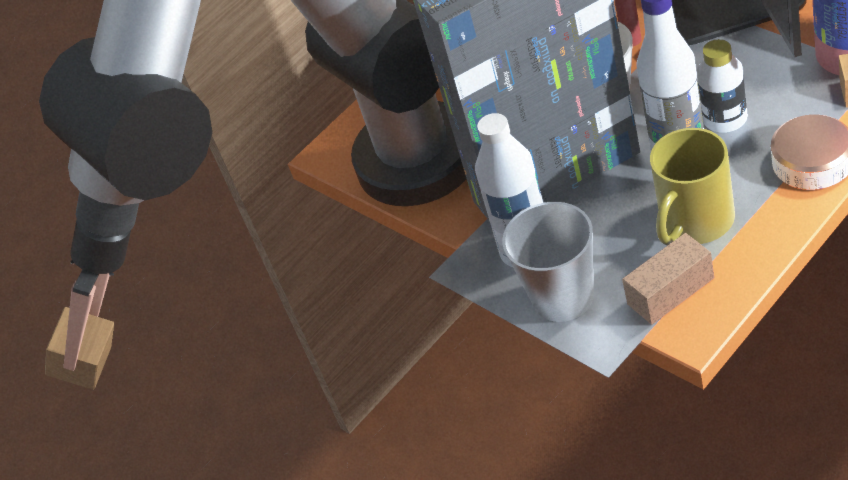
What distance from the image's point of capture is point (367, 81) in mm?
1598

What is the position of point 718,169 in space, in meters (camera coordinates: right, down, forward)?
(0.295, -0.071, 1.545)

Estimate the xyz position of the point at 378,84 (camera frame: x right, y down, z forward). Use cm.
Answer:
(-4.7, -16.1, 159.7)

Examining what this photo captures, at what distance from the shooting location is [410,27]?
158.7 cm

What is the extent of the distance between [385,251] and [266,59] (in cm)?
44.2

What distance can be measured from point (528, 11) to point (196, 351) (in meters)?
1.23

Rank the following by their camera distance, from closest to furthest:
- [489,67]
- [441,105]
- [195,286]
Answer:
[489,67] → [441,105] → [195,286]

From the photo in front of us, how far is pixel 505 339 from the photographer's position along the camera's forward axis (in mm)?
2438

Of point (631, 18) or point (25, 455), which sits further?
point (25, 455)

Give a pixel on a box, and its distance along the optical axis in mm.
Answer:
(668,278), 1534 mm

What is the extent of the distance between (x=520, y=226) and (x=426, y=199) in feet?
0.63

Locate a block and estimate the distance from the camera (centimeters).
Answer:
(87, 354), 155.6 centimeters

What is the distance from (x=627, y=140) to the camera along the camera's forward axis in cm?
169.3

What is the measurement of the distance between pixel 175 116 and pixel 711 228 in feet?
1.89

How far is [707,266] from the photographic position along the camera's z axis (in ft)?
5.10

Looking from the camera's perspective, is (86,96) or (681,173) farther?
(681,173)

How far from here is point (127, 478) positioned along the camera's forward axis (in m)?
2.43

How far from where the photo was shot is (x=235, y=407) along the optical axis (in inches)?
97.31

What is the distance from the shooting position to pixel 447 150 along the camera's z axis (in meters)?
1.74
